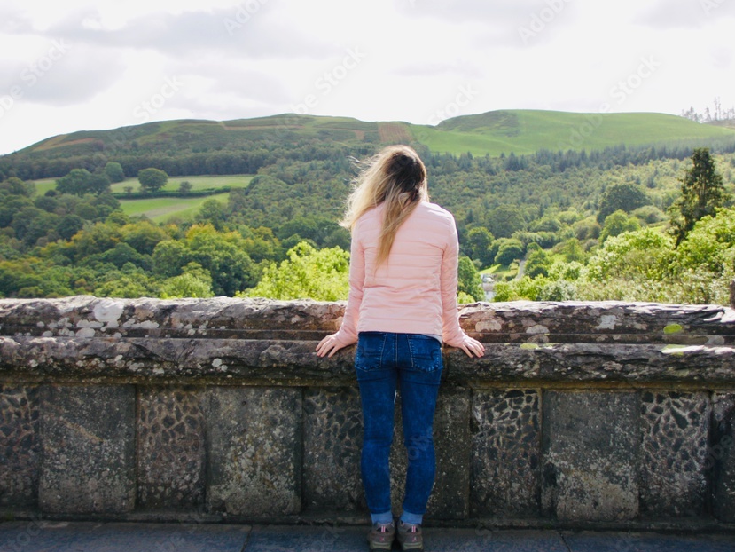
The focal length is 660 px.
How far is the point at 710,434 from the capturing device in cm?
299

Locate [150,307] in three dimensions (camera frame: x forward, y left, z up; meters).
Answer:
(3.13, 1.03, -0.15)

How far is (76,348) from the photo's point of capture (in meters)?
2.95

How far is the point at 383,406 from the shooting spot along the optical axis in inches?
109

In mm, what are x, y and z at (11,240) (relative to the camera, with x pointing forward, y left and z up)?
(58896, 31646, 3195)

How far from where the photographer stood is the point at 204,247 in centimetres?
6348

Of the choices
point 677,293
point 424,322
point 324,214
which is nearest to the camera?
point 424,322

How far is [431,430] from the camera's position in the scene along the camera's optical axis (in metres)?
2.79

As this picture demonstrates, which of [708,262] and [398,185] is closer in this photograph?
[398,185]

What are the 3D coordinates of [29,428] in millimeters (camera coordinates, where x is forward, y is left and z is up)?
(3106, 1586, -714)

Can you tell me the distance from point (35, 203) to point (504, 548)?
256 ft

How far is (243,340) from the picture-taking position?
3014 millimetres

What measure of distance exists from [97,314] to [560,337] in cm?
216

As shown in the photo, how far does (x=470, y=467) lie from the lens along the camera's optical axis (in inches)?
120

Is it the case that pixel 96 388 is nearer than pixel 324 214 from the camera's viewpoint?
Yes

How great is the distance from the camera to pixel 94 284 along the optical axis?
5099 centimetres

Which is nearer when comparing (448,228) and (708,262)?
(448,228)

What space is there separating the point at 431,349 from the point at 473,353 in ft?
0.81

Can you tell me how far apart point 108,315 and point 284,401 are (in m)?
0.93

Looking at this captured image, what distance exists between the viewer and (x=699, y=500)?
3.01 meters

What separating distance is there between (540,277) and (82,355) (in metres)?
70.4

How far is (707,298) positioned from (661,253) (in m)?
15.9

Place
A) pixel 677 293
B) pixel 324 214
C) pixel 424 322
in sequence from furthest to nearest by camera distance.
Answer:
pixel 324 214 → pixel 677 293 → pixel 424 322
